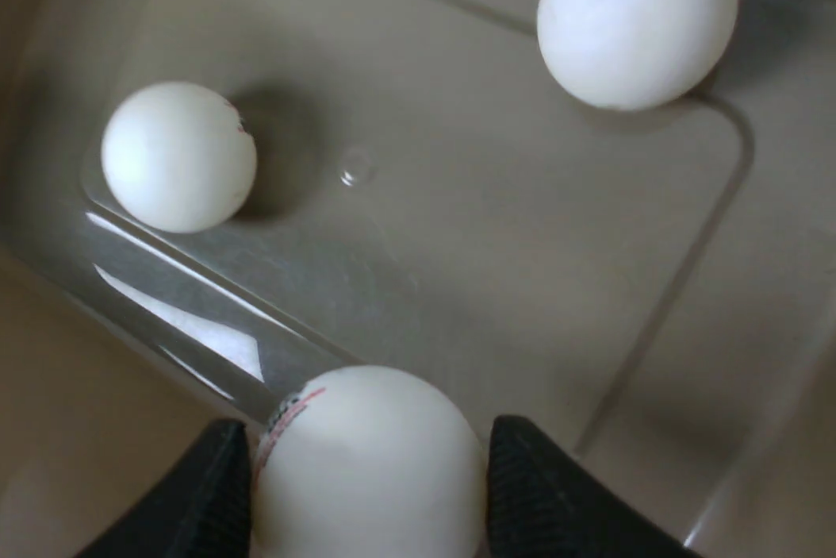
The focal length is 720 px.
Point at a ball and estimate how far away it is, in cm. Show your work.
Position in the image: (178, 144)
Edge pixels: (141, 89), (214, 225)
Apparent size = √((214 - 141)² + (225 - 89)²) = 154 px
Physical size ≈ 3.8 cm
Distance from the camera = focal length × physical size / apparent size = 720 × 3.8 / 154 = 17.8 cm
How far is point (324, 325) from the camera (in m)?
0.201
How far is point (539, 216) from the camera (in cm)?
18.0
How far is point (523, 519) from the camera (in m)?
0.097
